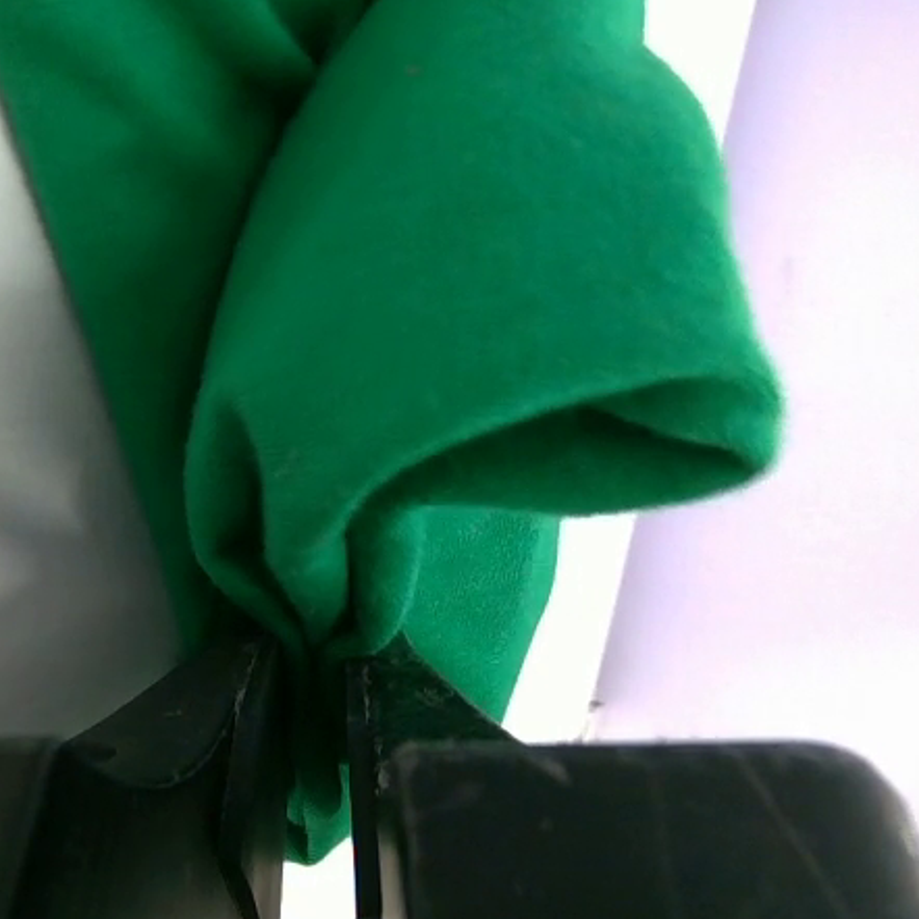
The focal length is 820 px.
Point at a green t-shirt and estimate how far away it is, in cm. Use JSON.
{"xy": [394, 248], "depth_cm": 10.4}
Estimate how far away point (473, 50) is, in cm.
11.2
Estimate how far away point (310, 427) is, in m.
0.10
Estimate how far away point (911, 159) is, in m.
0.63
